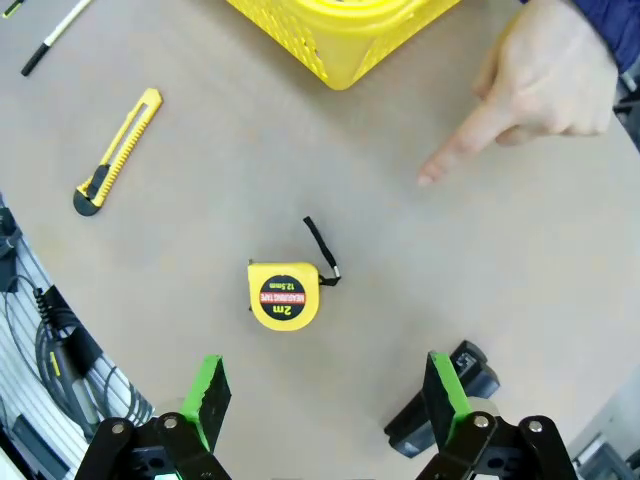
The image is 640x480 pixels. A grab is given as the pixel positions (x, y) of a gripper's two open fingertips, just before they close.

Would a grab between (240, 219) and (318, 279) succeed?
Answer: No

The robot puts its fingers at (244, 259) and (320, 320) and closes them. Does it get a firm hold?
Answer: Yes

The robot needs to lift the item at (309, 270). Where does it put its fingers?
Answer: [[259, 247], [321, 322]]

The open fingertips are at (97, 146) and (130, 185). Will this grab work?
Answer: Yes

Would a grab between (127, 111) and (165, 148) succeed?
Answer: No

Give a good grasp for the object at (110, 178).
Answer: [[106, 142], [132, 167]]

